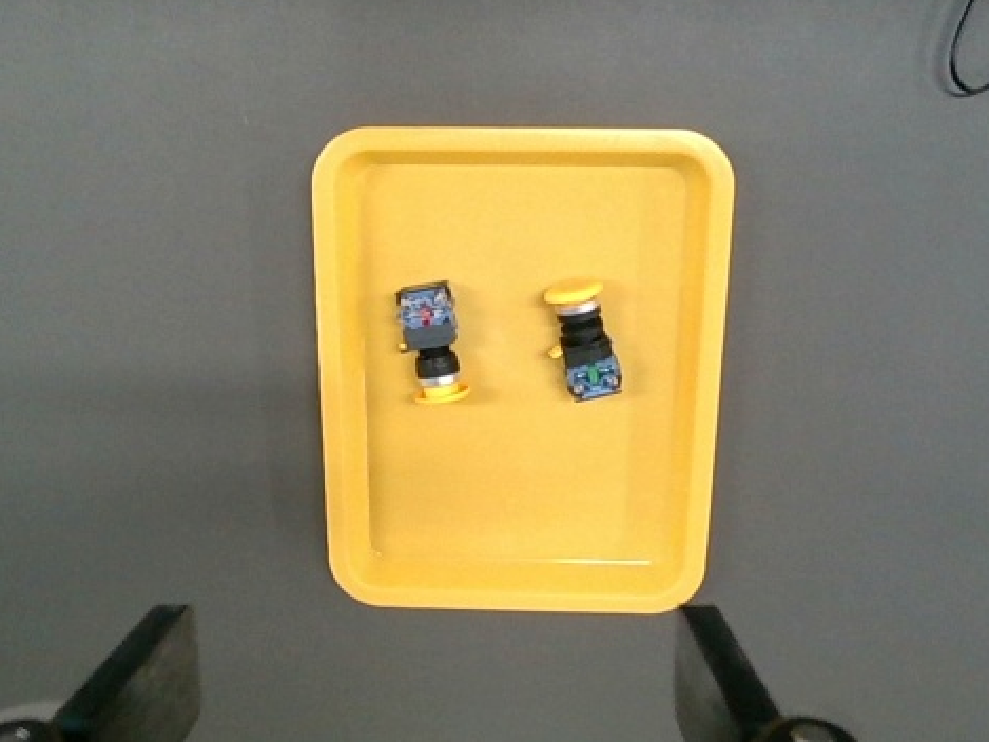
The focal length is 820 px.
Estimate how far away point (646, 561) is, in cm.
59.4
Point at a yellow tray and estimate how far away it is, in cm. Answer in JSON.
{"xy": [511, 490], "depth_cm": 58.8}
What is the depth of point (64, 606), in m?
0.630
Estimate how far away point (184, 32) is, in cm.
52.6
